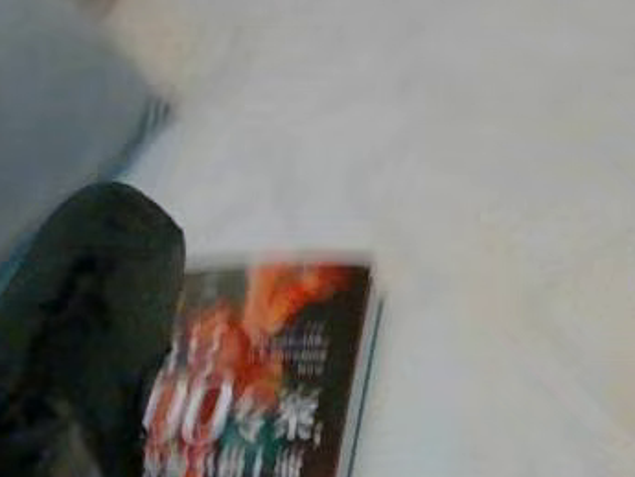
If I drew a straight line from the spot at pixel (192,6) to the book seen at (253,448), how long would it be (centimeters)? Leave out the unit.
38.7
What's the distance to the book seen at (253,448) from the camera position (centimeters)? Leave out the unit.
26.8
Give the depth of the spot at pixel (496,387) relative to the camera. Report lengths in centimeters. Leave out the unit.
27.0
